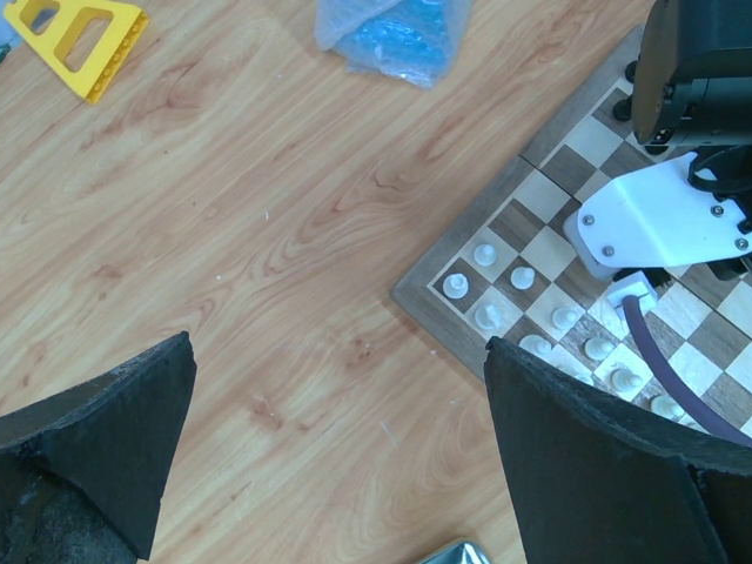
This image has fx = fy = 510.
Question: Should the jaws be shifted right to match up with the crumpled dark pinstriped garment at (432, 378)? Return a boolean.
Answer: I'd need a view that shows the crumpled dark pinstriped garment, and this one doesn't.

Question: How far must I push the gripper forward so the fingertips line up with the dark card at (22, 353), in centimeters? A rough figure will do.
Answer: I don't see the dark card anywhere in the frame.

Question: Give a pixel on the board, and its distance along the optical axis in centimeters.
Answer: (425, 308), 37 centimeters

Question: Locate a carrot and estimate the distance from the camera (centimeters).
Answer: I can't tell, because I don't see any carrot.

